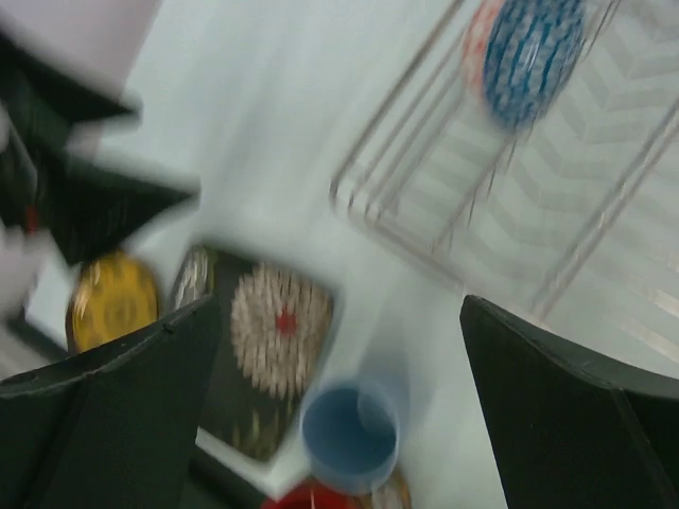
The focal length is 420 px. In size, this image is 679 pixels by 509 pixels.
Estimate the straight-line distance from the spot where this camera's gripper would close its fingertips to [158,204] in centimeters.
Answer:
14.8

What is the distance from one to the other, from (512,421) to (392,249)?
0.315 metres

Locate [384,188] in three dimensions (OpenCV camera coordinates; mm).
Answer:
(41, -71, 429)

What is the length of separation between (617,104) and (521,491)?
38.6 cm

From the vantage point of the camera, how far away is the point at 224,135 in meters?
0.506

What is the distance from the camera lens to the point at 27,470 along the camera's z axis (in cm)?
6.2

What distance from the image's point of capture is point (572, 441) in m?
0.078

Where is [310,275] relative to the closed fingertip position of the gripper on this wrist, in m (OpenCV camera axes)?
(-0.035, 0.002, 0.294)

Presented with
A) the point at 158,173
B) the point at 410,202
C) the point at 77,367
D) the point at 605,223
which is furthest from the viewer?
the point at 158,173

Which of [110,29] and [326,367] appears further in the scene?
[110,29]

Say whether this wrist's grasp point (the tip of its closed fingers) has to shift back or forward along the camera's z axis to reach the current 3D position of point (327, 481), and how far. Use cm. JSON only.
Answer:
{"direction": "forward", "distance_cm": 16.6}

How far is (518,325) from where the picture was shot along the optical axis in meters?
0.112

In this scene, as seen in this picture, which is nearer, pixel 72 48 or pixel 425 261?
pixel 425 261

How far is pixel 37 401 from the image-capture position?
0.062 meters

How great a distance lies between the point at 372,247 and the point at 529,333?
12.63 inches

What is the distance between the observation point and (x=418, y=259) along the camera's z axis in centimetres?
40.7

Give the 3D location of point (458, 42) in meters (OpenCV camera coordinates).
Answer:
(0.118, -0.221, 0.424)

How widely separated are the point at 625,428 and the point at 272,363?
39.7 centimetres

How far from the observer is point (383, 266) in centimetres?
41.8

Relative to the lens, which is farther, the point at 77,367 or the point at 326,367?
the point at 326,367

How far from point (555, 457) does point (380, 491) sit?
290 millimetres

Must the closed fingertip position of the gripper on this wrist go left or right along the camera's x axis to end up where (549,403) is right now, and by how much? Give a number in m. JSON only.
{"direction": "right", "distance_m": 0.045}

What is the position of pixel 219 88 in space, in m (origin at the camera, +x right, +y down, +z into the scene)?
(-0.158, -0.213, 0.519)

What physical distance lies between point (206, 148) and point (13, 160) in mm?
360

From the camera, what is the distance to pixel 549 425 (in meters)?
0.087

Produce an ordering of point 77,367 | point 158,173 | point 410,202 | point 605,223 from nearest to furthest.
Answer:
point 77,367
point 605,223
point 410,202
point 158,173

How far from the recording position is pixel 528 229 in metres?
0.377
